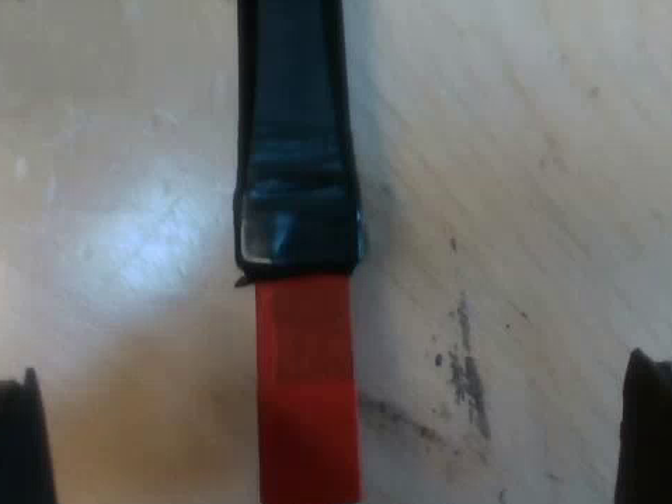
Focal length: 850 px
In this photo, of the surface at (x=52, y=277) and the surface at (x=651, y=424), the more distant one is the surface at (x=52, y=277).
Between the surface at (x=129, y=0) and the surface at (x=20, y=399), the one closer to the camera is the surface at (x=20, y=399).
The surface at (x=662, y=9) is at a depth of 7.7 inches.
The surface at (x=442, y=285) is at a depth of 7.6 inches.
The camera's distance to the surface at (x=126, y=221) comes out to 7.2 inches.
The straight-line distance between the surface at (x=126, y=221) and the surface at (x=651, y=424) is 4.7 inches.
